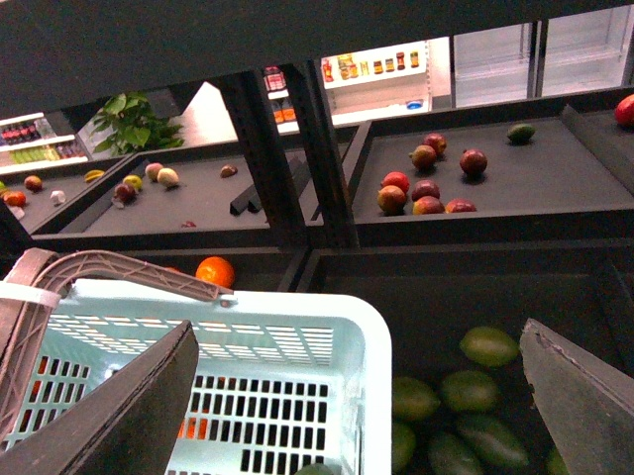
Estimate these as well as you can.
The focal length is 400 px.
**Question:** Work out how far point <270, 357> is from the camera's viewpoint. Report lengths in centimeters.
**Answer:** That's 44.9 cm.

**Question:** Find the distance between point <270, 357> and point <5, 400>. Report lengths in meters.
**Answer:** About 0.280 m.

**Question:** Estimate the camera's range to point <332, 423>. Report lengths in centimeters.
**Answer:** About 45.2 cm from the camera.

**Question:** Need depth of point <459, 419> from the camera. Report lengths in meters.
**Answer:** The camera is 0.568 m from point <459, 419>.

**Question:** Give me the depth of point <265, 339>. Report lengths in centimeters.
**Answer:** I'd estimate 37.8 cm.

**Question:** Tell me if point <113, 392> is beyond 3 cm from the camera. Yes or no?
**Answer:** Yes

